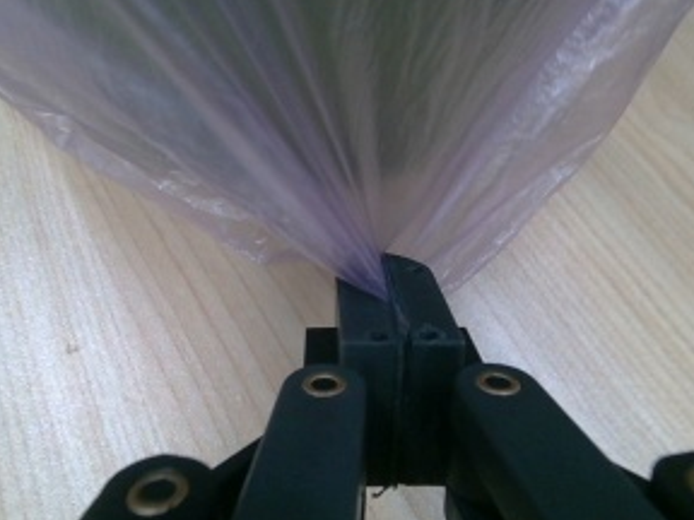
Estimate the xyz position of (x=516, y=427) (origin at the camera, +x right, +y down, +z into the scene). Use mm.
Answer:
(20, 20, 62)

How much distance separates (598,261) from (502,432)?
104 millimetres

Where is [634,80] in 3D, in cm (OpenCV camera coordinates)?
(9.8, -6.1, 18.0)

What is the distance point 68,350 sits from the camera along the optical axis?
0.121m

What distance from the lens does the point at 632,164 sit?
0.165m

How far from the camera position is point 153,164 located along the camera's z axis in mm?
132

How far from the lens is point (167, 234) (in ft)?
0.443

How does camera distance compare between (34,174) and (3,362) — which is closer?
(3,362)

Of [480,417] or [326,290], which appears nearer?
[480,417]

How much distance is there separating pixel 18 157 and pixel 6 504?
0.290 ft

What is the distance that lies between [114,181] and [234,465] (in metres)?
0.093

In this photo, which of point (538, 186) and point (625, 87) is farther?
point (625, 87)

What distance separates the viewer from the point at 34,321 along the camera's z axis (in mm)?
123

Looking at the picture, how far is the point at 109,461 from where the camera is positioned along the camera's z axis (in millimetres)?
112

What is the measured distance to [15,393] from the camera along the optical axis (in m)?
0.116

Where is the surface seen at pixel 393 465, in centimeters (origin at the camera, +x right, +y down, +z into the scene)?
(0.7, 3.2, 8.1)

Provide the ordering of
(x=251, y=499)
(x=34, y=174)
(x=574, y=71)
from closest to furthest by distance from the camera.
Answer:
(x=251, y=499) < (x=34, y=174) < (x=574, y=71)

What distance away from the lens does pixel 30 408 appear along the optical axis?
0.115 meters

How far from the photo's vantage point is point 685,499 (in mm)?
53

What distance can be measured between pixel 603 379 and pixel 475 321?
0.114 feet

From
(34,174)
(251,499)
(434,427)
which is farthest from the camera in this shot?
(34,174)

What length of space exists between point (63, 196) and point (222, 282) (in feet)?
0.165

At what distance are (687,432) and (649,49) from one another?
0.428 ft
